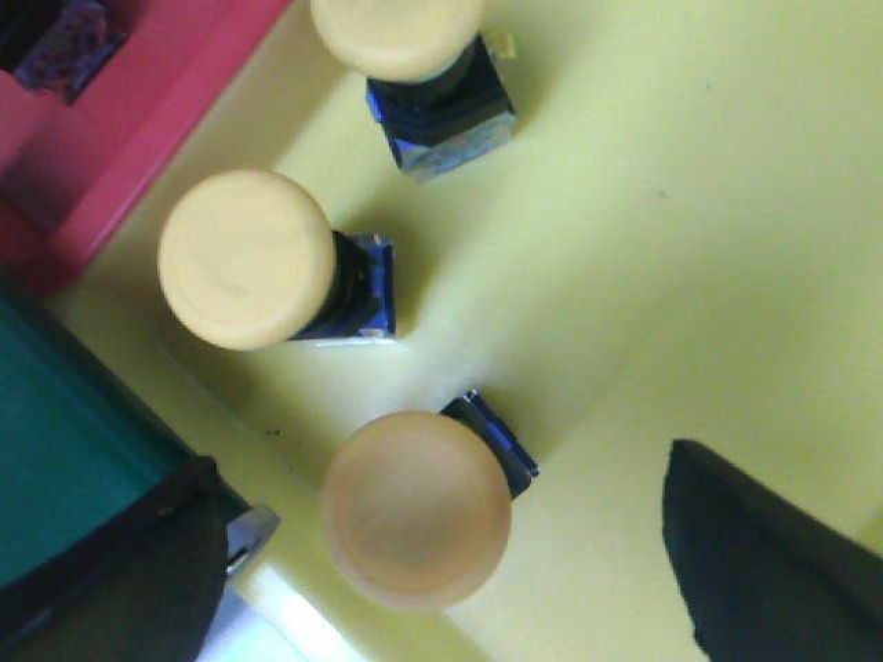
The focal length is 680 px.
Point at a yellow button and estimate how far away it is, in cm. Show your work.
Location: (246, 242)
Opposite edges: (246, 171), (246, 349)
Size in pixels = 349 − 171 = 178 px
Physical size ≈ 3.8 cm
Distance = focal length × physical size / size in pixels = 680 × 3.8 / 178 = 14.5 cm
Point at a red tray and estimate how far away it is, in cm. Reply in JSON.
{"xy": [77, 162], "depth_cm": 23.5}
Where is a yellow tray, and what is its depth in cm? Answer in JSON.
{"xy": [649, 275], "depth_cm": 20.1}
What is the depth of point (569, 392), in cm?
20.2
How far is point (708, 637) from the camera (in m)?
0.100
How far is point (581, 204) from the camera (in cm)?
20.6
